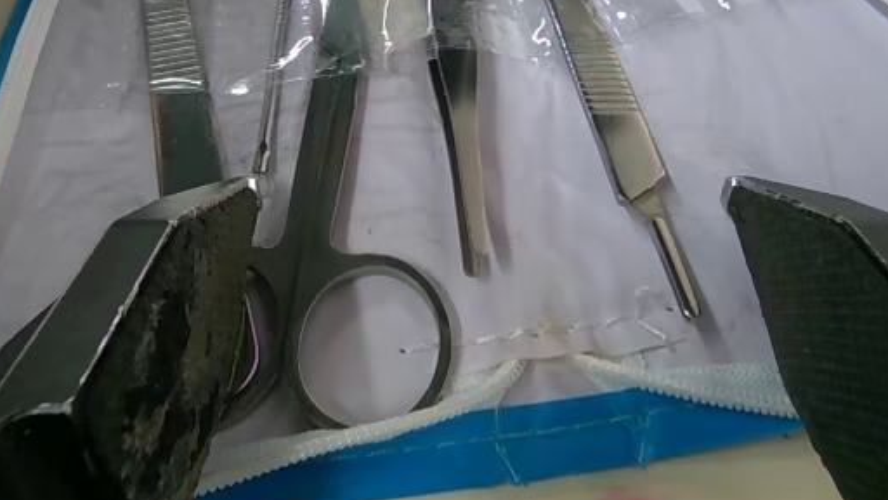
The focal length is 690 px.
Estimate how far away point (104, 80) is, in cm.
11.9
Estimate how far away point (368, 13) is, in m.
0.132
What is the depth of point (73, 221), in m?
0.101
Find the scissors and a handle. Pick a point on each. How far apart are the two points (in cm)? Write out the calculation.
Scissors: pixel (300, 269), depth ≈ 9.6 cm
Handle: pixel (687, 290), depth ≈ 9.4 cm
Gap in the image plane ≈ 5.4 cm
Depth gap = 9.6 - 9.4 = 0.2 cm
Distance = √(gap in the image plane² + depth gap²) = √(5.4² + 0.2²) = 5.4 cm
